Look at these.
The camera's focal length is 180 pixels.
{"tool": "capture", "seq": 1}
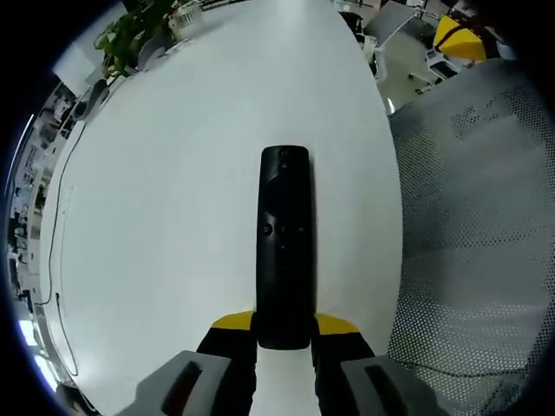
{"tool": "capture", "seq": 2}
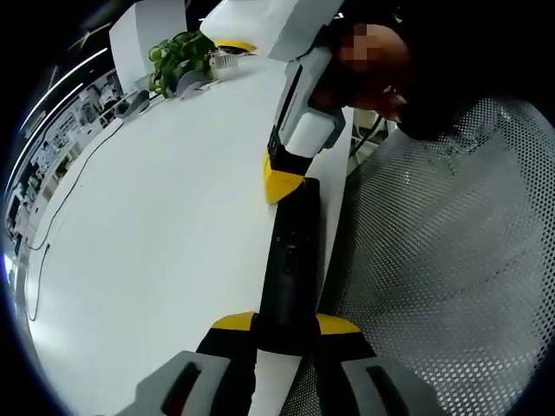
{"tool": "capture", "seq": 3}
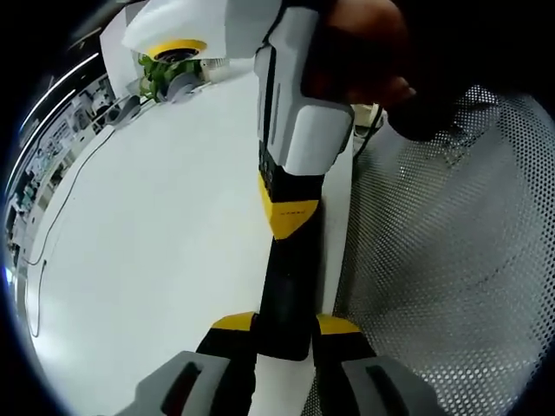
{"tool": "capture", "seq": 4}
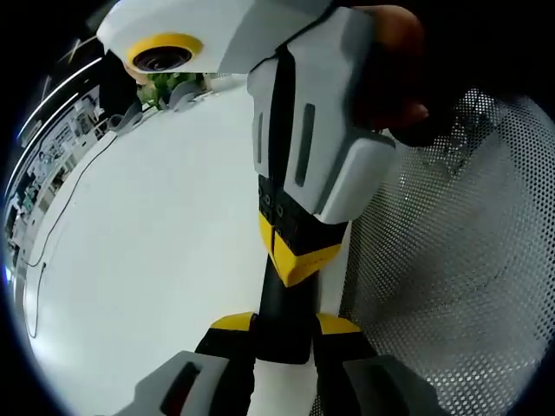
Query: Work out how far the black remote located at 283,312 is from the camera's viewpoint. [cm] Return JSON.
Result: {"value_cm": 11.0}
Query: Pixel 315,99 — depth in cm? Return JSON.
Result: {"value_cm": 4.1}
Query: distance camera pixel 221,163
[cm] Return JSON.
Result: {"value_cm": 22.6}
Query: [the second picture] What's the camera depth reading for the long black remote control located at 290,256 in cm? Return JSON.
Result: {"value_cm": 13.3}
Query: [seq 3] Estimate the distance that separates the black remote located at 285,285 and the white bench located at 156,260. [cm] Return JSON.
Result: {"value_cm": 13.2}
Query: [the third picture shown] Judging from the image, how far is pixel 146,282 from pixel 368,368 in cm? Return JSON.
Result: {"value_cm": 19.0}
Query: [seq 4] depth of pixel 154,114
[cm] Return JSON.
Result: {"value_cm": 43.6}
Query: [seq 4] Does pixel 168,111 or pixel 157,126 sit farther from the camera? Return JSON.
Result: {"value": "pixel 168,111"}
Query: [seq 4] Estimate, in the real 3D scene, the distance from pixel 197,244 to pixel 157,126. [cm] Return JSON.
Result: {"value_cm": 43.6}
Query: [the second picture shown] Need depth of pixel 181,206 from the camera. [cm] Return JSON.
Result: {"value_cm": 18.1}
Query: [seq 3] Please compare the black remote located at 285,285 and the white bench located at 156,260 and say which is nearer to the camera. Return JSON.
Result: {"value": "black remote"}
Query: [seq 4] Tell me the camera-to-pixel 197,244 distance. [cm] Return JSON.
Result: {"value_cm": 15.8}
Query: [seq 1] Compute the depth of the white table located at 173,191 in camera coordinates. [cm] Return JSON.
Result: {"value_cm": 14.9}
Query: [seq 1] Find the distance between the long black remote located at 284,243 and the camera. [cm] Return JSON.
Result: {"value_cm": 11.4}
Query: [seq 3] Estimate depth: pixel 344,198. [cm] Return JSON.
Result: {"value_cm": 18.0}
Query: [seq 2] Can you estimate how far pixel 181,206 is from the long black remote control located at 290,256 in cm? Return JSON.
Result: {"value_cm": 13.7}
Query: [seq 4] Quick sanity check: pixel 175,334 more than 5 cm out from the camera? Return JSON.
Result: {"value": true}
